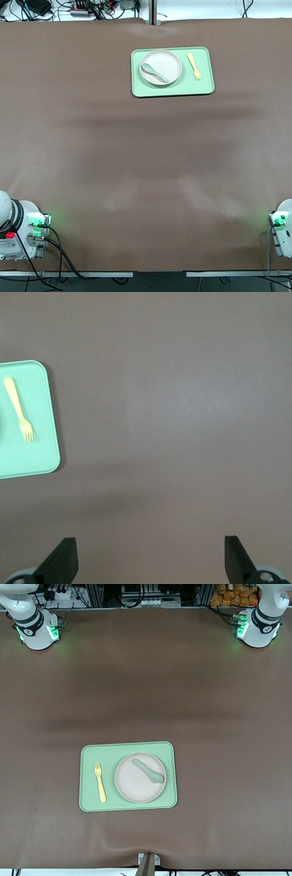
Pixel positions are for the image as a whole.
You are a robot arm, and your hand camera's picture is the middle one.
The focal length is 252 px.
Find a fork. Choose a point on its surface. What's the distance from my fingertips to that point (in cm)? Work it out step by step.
Where the fingertips would meet: at (151, 540), depth ≈ 16.4 cm
Fork: at (19, 409), depth ≈ 58.8 cm
Forward = object depth - fingertip depth = 58.8 - 16.4 = 42.4 cm
Right of the fingertips ≈ -33.8 cm
Down from the fingertips ≈ -15.2 cm
Total distance = sqrt(forward^2 + right^2 + down^2) = sqrt(42.4^2 + (-33.8)^2 + (-15.2)^2) = 56.3 cm
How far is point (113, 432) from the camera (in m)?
0.605
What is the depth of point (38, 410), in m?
0.592
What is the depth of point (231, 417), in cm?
61.4
